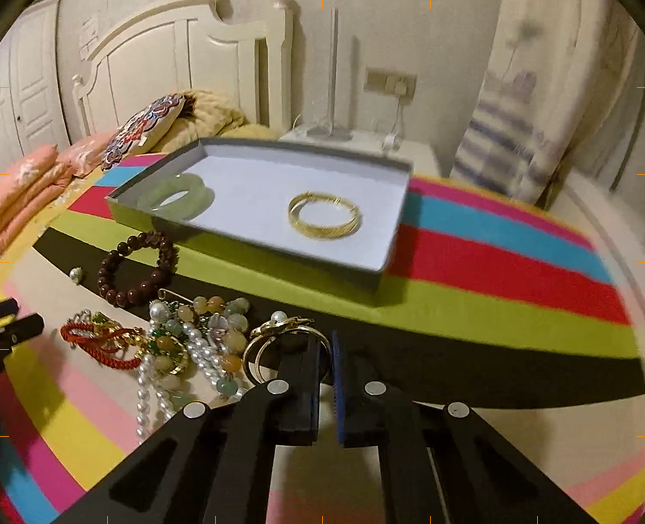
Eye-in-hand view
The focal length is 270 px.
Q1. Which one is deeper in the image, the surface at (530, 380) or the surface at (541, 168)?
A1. The surface at (541, 168)

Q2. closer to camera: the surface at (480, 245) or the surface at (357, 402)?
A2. The surface at (357, 402)

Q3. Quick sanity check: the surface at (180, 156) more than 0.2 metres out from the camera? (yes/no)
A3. Yes

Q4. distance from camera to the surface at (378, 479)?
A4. About 0.093 metres

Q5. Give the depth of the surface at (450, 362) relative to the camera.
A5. About 0.137 metres

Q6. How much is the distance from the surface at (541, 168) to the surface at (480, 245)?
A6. About 0.300 metres

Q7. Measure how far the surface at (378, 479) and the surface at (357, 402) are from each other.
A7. About 0.067 metres

